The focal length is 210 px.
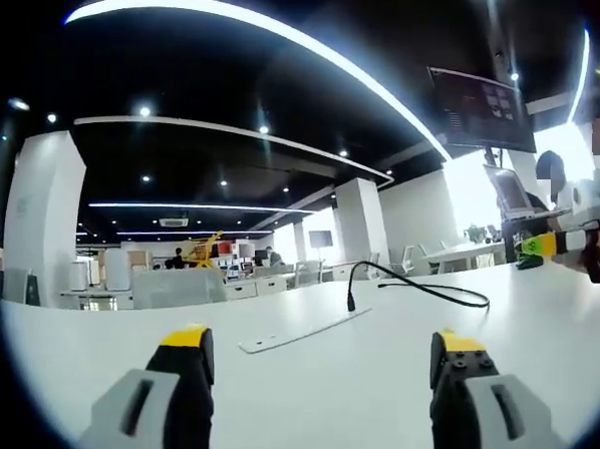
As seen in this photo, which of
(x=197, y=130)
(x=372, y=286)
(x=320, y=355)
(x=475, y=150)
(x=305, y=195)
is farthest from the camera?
(x=305, y=195)

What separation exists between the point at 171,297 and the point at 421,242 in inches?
205.16

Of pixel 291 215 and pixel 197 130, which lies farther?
pixel 291 215

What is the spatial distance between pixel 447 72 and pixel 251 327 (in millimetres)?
1140

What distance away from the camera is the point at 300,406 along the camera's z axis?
0.136m

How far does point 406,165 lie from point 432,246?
200.6 centimetres

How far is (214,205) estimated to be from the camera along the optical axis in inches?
199.29

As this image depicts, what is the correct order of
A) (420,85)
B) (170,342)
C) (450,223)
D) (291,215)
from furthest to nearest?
(291,215) > (450,223) > (420,85) > (170,342)

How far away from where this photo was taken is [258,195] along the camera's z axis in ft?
17.888

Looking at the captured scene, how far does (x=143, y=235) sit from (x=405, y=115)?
7.132 meters

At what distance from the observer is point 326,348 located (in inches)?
10.60

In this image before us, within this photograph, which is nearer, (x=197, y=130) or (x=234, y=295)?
(x=234, y=295)

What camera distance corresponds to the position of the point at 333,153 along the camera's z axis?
3656mm

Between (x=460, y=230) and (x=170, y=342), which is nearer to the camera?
(x=170, y=342)

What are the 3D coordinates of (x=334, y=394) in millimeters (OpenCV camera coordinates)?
(28, 159, 150)

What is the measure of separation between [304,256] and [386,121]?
4713 mm

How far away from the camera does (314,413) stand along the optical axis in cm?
12.4

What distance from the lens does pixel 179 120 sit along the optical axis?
2.083 m

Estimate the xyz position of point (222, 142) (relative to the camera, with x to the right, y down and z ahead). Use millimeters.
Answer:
(-1277, -1319, 3109)

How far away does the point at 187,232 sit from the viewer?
6003mm

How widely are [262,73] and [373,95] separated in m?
1.521

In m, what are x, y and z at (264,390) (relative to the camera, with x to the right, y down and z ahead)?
(-0.041, 0.170, 0.168)

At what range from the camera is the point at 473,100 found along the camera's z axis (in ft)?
1.793
